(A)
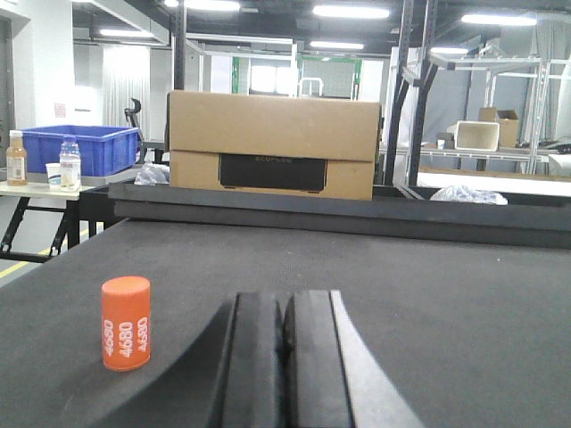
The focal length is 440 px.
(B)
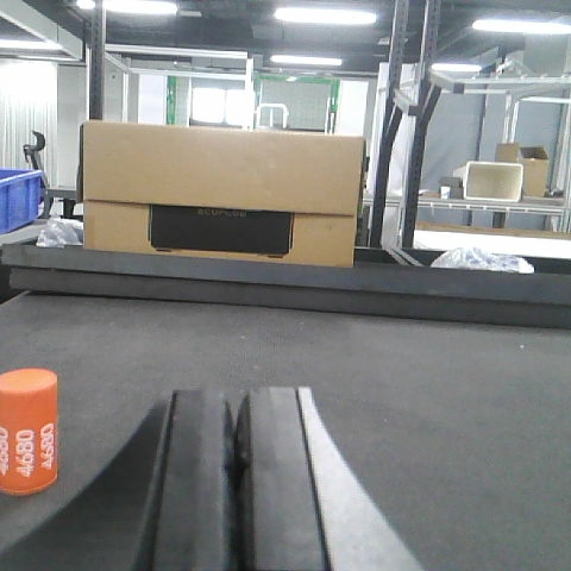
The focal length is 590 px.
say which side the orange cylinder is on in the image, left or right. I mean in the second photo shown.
left
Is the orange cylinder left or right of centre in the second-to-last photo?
left
